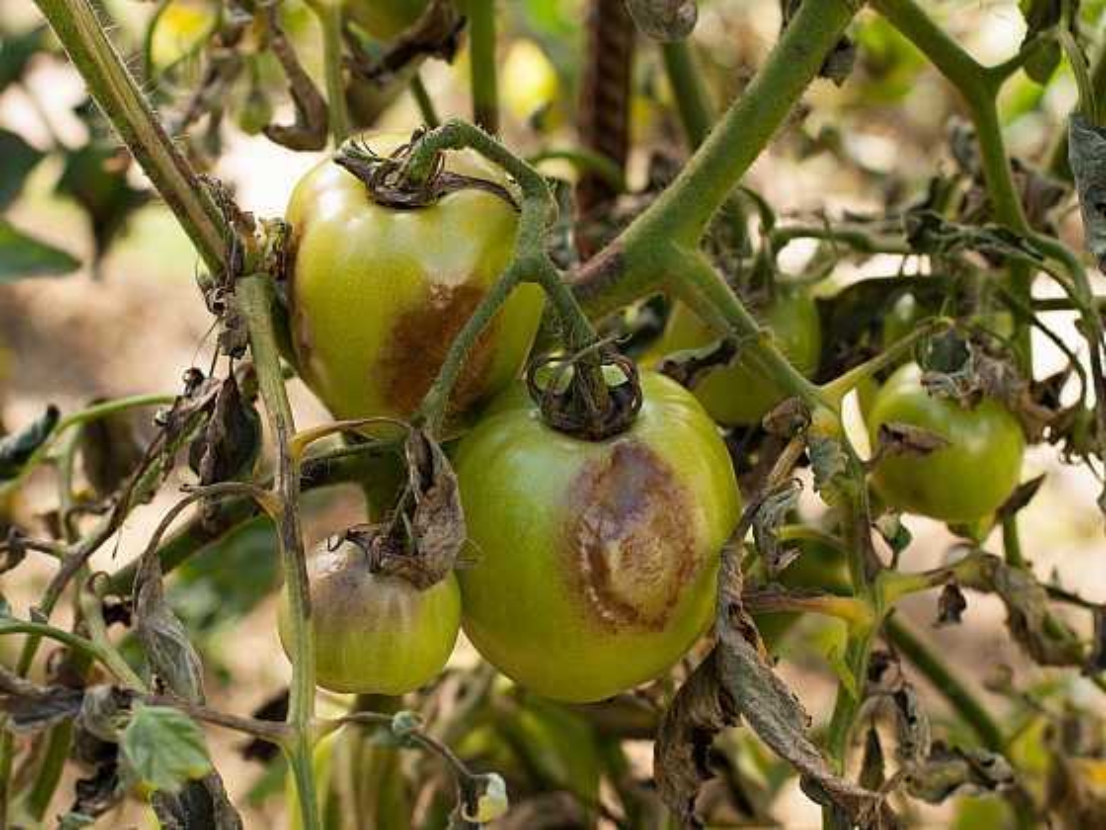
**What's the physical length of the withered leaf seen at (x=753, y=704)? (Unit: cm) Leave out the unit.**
6.5

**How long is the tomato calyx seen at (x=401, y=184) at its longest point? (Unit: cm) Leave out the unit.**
4.1

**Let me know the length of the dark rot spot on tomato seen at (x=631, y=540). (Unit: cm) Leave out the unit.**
4.0

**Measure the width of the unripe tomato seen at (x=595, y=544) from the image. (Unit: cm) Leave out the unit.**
6.2

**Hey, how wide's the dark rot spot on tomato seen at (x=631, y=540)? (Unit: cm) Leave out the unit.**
2.8

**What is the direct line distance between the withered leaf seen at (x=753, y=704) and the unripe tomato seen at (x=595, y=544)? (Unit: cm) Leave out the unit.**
4.7

